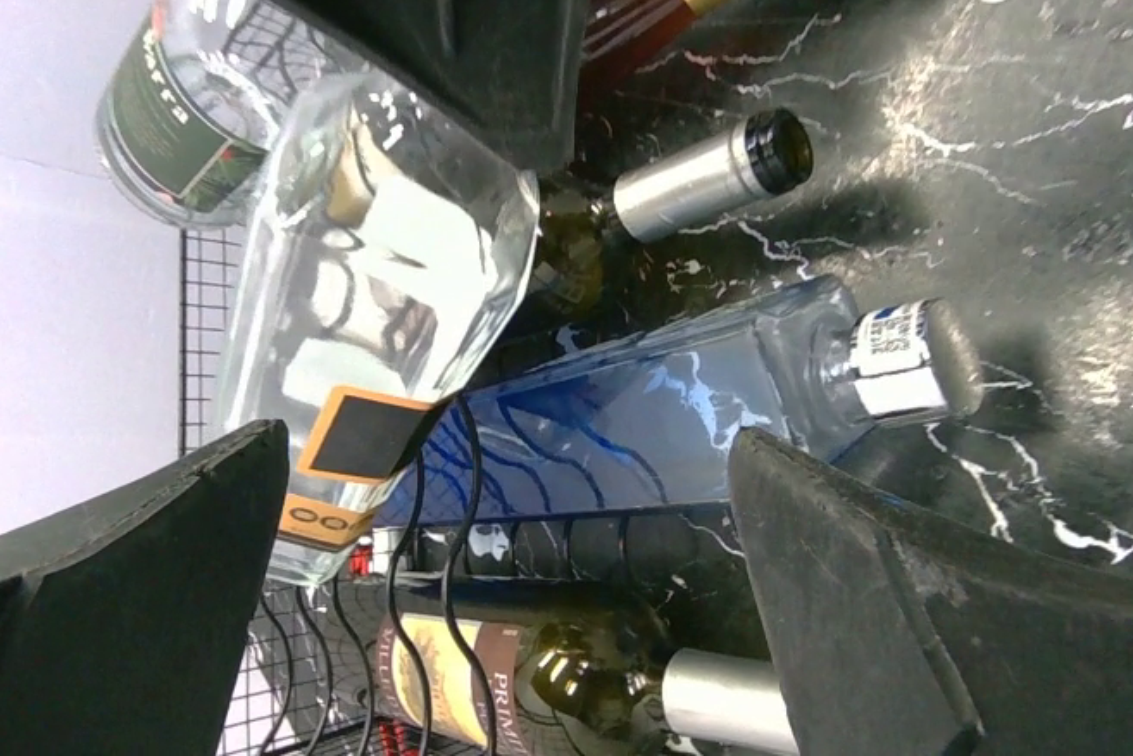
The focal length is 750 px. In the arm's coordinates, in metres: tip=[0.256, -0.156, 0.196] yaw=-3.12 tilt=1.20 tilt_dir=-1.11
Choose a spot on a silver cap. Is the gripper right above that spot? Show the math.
Silver cap: at (914, 358)
Where the gripper would land: (877, 442)
Offset right in the image ≈ 0.041 m
Offset up in the image ≈ 0.022 m
Image right, in the arm's axes = (cos(yaw), sin(yaw)) = (cos(-3.12), sin(-3.12)) = (-1.000, -0.022)
Image up, in the arm's axes = (-sin(yaw), cos(yaw)) = (0.022, -1.000)
Move = offset right × image right + offset up × image up = 0.041 × (-1.000, -0.022) + 0.022 × (0.022, -1.000) = (-0.041, -0.023) m
Target = tip + move = (0.256, -0.156) + (-0.041, -0.023) = (0.215, -0.179) m
Length of the move = √((-0.041)² + (-0.023)²) = 0.047 m
Lined up (within 0.02 m)? 0.047 ≥ 0.02, so no
